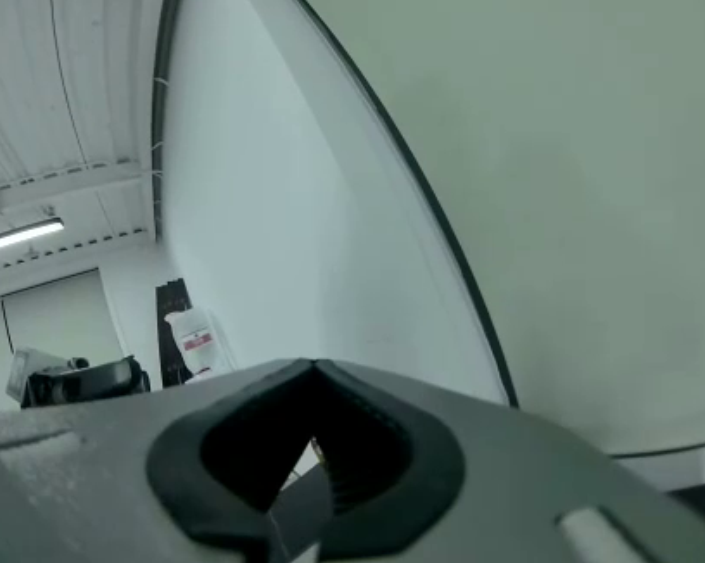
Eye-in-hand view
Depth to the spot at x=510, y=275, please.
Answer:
Roughly 42.6 centimeters
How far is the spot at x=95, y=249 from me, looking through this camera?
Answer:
Roughly 272.0 centimeters
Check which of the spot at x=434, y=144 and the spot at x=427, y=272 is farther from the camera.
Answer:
The spot at x=427, y=272
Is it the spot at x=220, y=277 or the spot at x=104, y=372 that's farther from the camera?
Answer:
The spot at x=220, y=277
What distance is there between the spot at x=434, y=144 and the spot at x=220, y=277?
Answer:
Roughly 117.1 centimeters
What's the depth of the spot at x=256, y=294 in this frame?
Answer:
Roughly 91.5 centimeters
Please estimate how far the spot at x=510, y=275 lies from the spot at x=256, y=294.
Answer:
Roughly 79.2 centimeters
